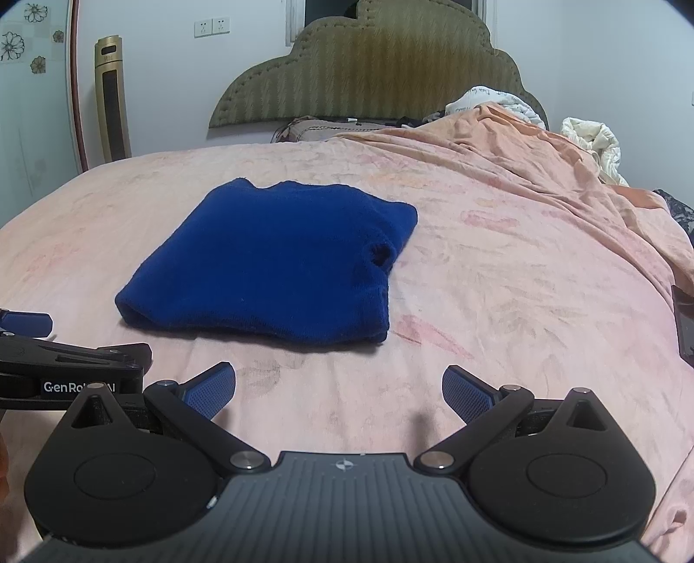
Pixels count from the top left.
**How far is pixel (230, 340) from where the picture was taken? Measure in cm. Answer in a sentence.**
Seen from the camera, pixel (230, 340) lies at a depth of 20.7 centimeters.

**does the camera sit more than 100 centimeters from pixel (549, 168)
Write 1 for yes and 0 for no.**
0

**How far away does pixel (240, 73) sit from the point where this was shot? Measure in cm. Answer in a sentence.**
Pixel (240, 73) sits 122.8 centimeters from the camera.

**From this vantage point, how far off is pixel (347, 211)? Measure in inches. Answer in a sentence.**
Pixel (347, 211) appears at a camera distance of 12.2 inches.

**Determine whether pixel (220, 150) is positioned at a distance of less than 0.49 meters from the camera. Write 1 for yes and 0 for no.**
0

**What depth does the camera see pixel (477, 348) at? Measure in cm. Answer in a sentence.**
Pixel (477, 348) lies at roughly 20.7 centimeters from the camera.

